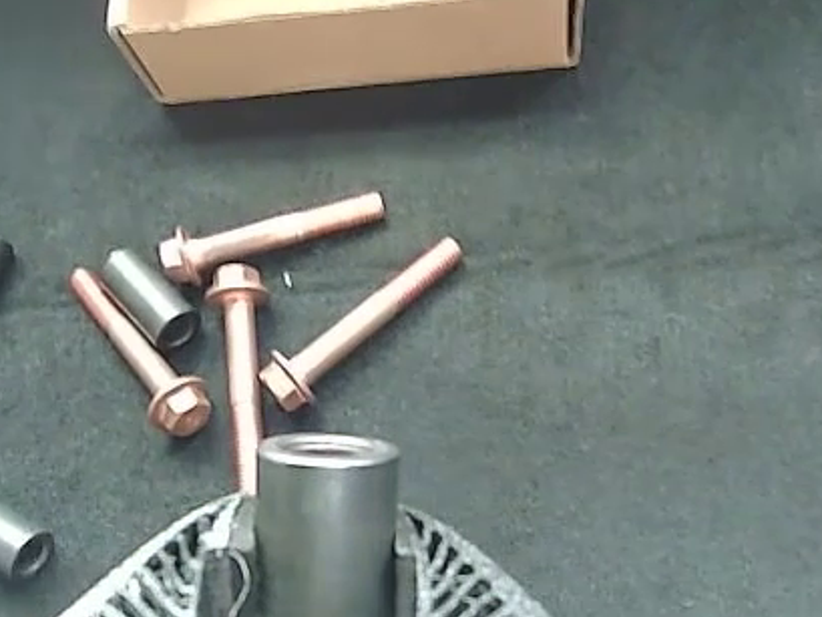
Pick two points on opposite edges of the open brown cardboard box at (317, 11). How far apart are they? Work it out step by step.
Physical size ~ 15.7 cm
Edge pixels: (107, 11), (583, 11)
Size in pixels = 583 - 107 = 476 px
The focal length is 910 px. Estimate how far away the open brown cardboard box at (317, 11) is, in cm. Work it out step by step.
Distance = focal length * physical size / size in pixels = 910 * 15.7 / 476 = 30.0 cm
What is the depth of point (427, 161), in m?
0.320
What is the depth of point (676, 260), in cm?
28.4
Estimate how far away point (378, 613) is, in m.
0.121
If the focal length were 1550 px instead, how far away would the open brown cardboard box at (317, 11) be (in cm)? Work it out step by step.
Distance = focal length * physical size / size in pixels = 1550 * 15.7 / 476 = 51.1 cm
